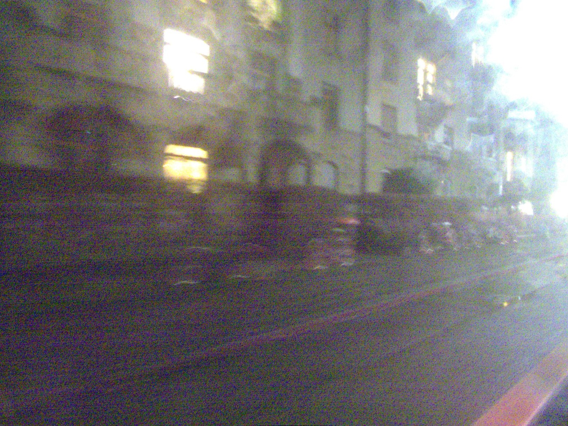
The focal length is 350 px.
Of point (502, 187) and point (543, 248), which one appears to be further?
point (502, 187)

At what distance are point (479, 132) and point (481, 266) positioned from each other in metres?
21.7

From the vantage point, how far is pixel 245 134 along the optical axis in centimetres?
1177

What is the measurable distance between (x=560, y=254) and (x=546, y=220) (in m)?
13.2

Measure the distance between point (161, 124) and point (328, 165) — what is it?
926cm

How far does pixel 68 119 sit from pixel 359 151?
43.0ft

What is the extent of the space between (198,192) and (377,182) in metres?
14.7

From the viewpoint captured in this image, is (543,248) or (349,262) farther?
(543,248)

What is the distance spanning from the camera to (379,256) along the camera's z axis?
10.5 metres

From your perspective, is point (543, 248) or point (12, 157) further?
point (543, 248)

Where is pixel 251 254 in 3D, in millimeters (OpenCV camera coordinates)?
(-675, 841, 7400)

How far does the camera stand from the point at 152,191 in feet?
20.1

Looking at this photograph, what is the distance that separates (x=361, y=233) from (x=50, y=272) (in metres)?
9.28

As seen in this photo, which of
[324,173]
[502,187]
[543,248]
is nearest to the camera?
[543,248]

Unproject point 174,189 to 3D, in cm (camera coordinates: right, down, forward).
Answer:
(-198, -41, 644)

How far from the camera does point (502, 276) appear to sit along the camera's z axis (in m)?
8.24

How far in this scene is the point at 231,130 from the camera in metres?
11.3

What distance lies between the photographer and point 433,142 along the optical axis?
20757 mm

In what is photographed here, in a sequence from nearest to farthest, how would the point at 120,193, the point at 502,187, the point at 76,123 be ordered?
1. the point at 120,193
2. the point at 76,123
3. the point at 502,187

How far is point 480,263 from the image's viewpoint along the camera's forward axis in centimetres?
969

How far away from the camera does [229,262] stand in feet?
21.9

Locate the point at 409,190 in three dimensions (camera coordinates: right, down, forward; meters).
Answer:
(4.87, -0.83, 13.51)

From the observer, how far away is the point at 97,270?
573 centimetres
